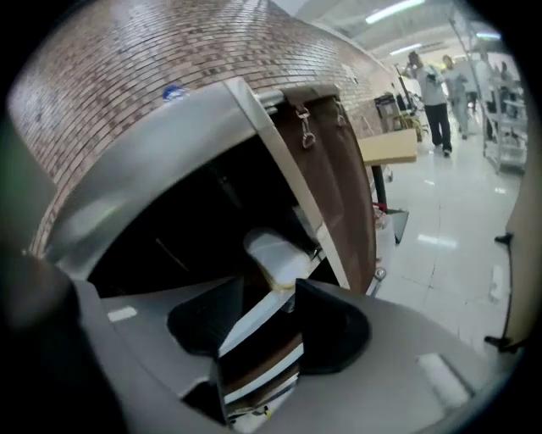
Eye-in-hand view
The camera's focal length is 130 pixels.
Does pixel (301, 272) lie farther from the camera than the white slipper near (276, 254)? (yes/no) no
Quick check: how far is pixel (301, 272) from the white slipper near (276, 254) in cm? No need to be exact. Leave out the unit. 7
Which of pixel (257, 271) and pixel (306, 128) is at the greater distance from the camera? pixel (257, 271)
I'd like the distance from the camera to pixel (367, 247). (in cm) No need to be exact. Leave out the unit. 40
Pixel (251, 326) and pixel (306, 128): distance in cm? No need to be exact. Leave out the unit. 36
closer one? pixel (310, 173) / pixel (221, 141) pixel (221, 141)
